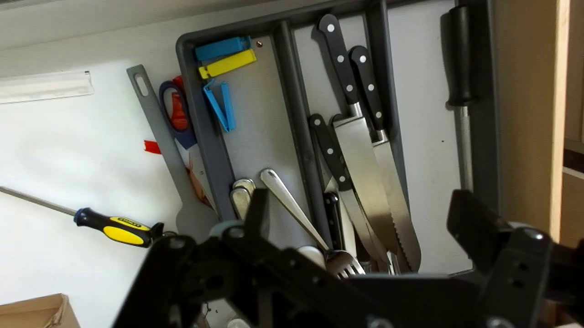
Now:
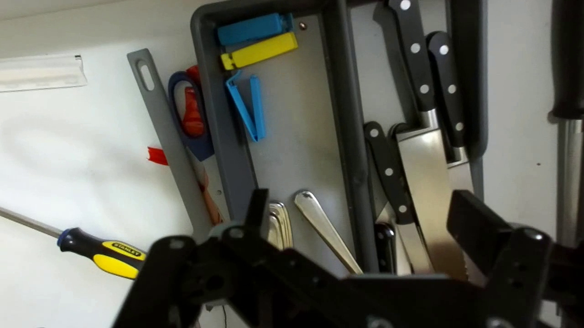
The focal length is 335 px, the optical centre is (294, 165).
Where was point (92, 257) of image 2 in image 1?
[102, 229]
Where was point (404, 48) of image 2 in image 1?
[333, 59]
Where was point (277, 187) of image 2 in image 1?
[246, 166]
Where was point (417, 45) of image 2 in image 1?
[341, 57]
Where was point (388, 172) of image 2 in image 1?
[329, 151]
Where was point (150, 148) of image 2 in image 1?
[146, 141]
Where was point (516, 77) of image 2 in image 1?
[420, 77]
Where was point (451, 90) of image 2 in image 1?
[370, 88]
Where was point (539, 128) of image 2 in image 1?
[440, 114]
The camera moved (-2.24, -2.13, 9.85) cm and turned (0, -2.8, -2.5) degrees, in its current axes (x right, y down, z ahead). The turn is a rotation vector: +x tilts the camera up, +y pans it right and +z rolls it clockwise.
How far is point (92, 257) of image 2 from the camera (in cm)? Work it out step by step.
Match in image 1: (102, 229)
Lens distortion: small
Without the rotation = (102, 229) rotated by (0, 2.8, 2.5) degrees = (121, 219)
Shift in y = 219 − 257 = -38 px
Pixels from centre = 219 − 165 = 54 px
Depth = (focal length × move down − pixels from centre × move ahead) / shift = (335 × (-2.13) − 54 × 9.85) / (-38) = (-713.55 − 531.9) / (-38) = -1245.45 / (-38) = 32.8 cm
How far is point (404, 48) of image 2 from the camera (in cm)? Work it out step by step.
Match in image 1: (333, 59)
Lens distortion: small
Without the rotation = (333, 59) rotated by (0, 2.8, 2.5) degrees = (354, 60)
Shift in x = 354 − 404 = -50 px
Pixels from centre = 354 − 294 = 60 px
Depth = (focal length × move right − pixels from centre × move ahead) / shift = (335 × (-2.24) − 60 × 9.85) / (-50) = (-750.4 − 591) / (-50) = -1341.4 / (-50) = 26.8 cm
